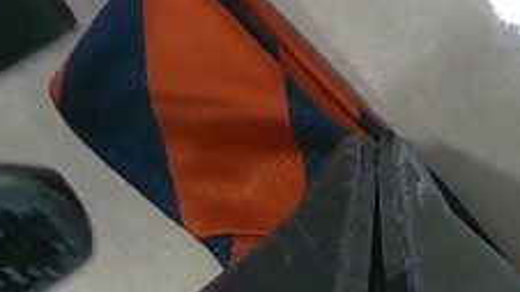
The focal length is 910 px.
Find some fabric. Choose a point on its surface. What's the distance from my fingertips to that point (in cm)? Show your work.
Where the fingertips would meet: pixel (377, 157), depth ≈ 14.9 cm
Fabric: pixel (187, 86), depth ≈ 15.3 cm
Forward = object depth − fingertip depth = 15.3 − 14.9 = 0.4 cm
Right of the fingertips ≈ -3.2 cm
Down from the fingertips ≈ -1.2 cm
Total distance = √(forward² + right² + down²) = √(0.4² + (-3.2)² + (-1.2)²) = 3.4 cm
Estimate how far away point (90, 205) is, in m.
0.194
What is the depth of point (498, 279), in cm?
8.9
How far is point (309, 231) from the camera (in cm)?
10.3
